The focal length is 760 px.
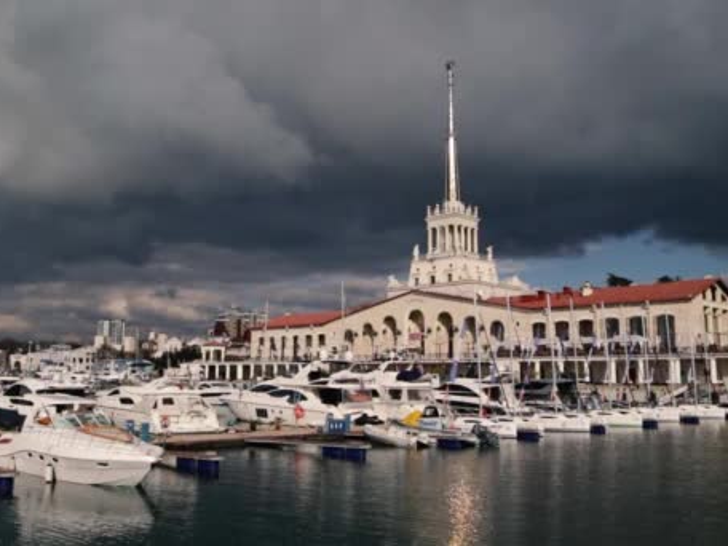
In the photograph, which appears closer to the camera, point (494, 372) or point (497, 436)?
point (497, 436)

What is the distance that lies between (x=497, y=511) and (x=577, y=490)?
16.9 ft

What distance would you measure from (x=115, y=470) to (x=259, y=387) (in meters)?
25.2

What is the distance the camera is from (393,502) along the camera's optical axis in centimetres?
2551

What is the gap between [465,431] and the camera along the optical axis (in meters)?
41.0

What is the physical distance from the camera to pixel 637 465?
3454cm

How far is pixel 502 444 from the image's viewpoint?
41.9 meters

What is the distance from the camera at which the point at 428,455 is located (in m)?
36.7

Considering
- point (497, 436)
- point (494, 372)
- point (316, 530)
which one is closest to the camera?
point (316, 530)

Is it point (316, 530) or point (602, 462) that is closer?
point (316, 530)

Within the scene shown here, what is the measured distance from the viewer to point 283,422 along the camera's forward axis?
46272mm

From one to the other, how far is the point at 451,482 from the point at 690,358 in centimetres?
5398

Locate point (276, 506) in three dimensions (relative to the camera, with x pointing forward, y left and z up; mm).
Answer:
(24705, 2822, -7582)

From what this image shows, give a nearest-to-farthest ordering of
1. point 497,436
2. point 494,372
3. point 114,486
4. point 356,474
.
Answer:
1. point 114,486
2. point 356,474
3. point 497,436
4. point 494,372

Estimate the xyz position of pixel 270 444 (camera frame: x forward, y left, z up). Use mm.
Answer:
(38493, 4721, -8673)

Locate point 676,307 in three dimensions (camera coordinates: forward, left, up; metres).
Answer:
(79.45, -32.11, -3.55)

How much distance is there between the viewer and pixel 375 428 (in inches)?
1590

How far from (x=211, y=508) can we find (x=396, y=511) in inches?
231

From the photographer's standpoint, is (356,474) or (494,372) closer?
(356,474)

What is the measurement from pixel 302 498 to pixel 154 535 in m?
6.34

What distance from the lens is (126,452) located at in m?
25.8

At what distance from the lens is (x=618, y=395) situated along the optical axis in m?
68.8

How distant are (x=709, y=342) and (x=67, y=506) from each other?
70293mm
